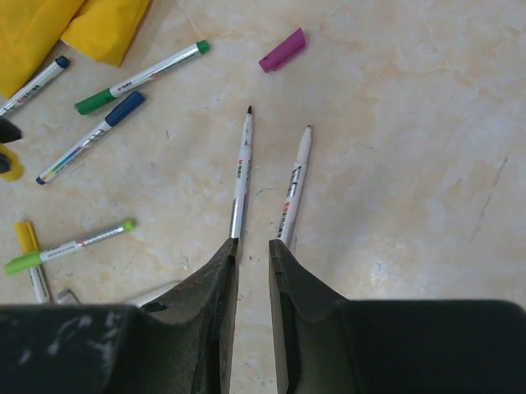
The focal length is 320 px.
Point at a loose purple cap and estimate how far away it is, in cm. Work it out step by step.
Pixel: (283, 49)
Opposite edges: (263, 70), (305, 35)
Apparent size = sqrt((305 - 263)^2 + (70 - 35)^2) = 55 px
Physical size: about 4.1 cm
Distance = focal length * physical size / apparent size = 320 * 4.1 / 55 = 23.9 cm
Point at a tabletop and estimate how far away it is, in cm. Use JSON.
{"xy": [394, 164], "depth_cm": 24.4}
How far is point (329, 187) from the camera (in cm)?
25.7
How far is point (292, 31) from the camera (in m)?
0.260
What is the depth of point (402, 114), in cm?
24.2
